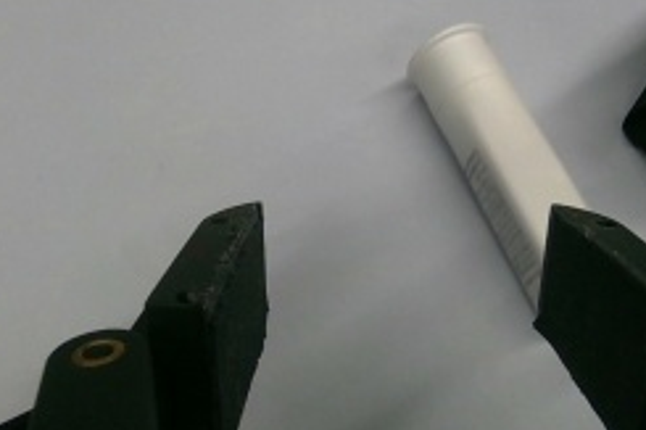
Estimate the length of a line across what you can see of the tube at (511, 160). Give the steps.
Real size ≈ 2.4 cm
Edge pixels: (467, 184), (546, 142)
Size in pixels = √((546 − 467)² + (184 − 142)²) = 89 px
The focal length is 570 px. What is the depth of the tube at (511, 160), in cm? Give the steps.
Depth = focal length × real size ÷ size in pixels = 570 × 2.4 ÷ 89 = 15.4 cm
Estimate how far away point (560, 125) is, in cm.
18.3
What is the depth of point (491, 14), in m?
0.20
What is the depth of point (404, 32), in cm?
19.9
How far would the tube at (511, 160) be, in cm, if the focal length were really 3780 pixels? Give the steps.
Depth = focal length × real size ÷ size in pixels = 3780 × 2.4 ÷ 89 = 101.9 cm
